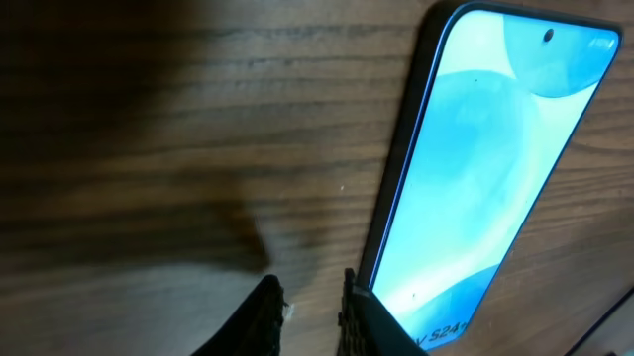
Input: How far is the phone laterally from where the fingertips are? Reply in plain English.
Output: About 5.4 cm to the right, I think.
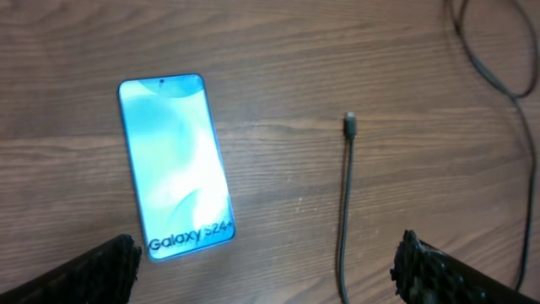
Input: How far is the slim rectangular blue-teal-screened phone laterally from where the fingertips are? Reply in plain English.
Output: About 8.1 cm to the left, I think.
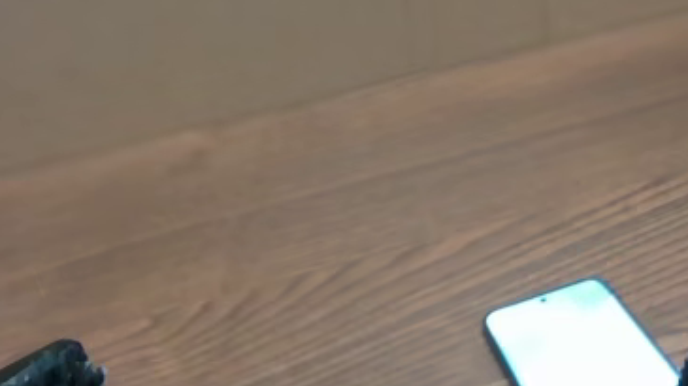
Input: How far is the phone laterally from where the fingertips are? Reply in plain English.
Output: About 9.7 cm to the right, I think.
